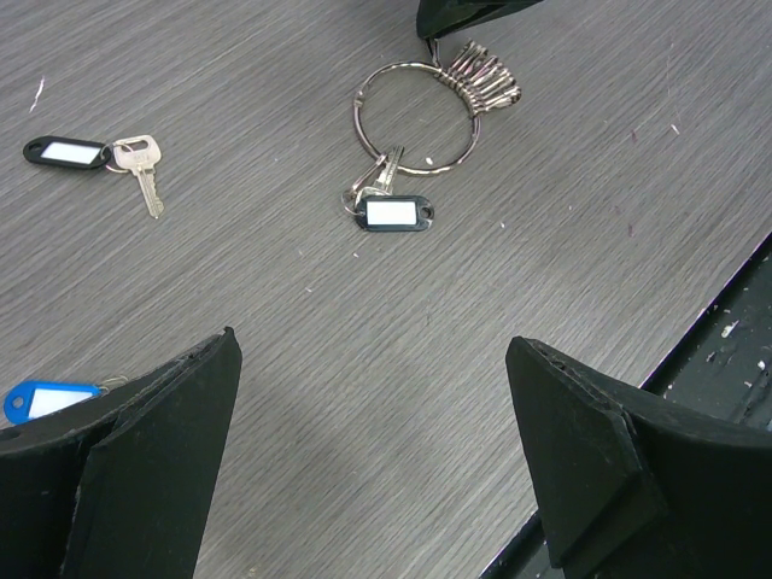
> If the picture were mirrored top-to-bottom, would the key located at (x=135, y=157) then sit nearer the top edge than the blue tag located at (x=33, y=398)?
no
> If the key located at (x=135, y=157) were slid sideways to the farther side edge of the photo, which edge would it reach, right or left?
right
> Panning which way, right or left, would bring the key located at (x=135, y=157) through the centre of the view before it exits?
left
> If a printed copy of the photo were rotated by 180 degrees once, where would the blue tag located at (x=33, y=398) be, left or right?
right
